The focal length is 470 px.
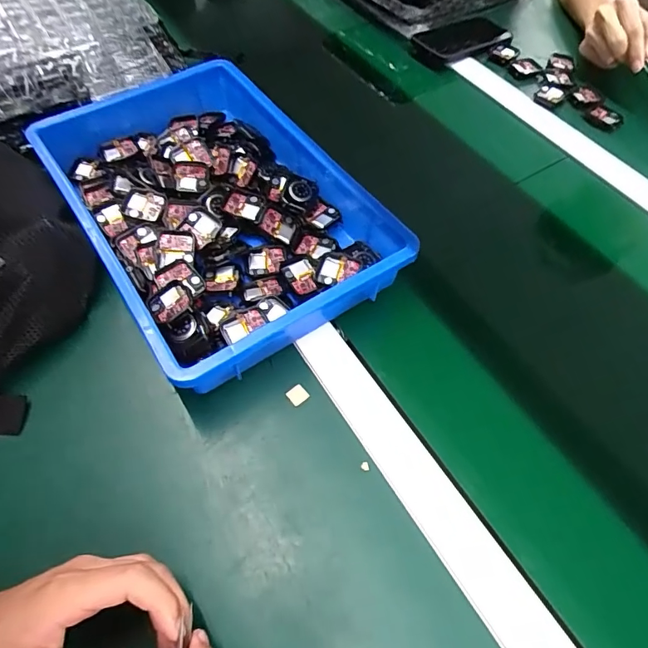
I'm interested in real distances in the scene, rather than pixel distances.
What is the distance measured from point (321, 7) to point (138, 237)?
574 mm

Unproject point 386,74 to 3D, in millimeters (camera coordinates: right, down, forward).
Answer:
(108, -429, 799)

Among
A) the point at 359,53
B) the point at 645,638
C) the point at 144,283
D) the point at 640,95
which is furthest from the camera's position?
the point at 359,53

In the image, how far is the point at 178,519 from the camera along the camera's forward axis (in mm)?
355

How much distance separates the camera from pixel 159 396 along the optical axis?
0.410 metres

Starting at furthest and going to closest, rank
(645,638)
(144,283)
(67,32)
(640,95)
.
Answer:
1. (640,95)
2. (67,32)
3. (144,283)
4. (645,638)

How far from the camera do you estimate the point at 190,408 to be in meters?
0.404

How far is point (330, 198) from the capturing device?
0.502 meters

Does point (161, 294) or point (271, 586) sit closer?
point (271, 586)

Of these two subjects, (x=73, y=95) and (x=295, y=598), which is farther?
(x=73, y=95)

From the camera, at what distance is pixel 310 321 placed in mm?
411

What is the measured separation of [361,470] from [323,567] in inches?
3.02

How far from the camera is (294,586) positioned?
13.14 inches

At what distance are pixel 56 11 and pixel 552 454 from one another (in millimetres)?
679

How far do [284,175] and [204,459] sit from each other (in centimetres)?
31.1

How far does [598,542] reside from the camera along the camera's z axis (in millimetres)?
355

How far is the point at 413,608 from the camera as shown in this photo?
326 mm

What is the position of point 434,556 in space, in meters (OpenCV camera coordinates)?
(0.082, 0.172, 0.344)

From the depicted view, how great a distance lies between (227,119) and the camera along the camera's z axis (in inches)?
23.10

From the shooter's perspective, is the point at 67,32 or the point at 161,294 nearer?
the point at 161,294

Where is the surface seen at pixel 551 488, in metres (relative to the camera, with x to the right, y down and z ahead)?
(0.182, 0.132, 0.373)

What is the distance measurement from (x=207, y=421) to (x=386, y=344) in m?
0.177

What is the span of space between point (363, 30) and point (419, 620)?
2.676ft
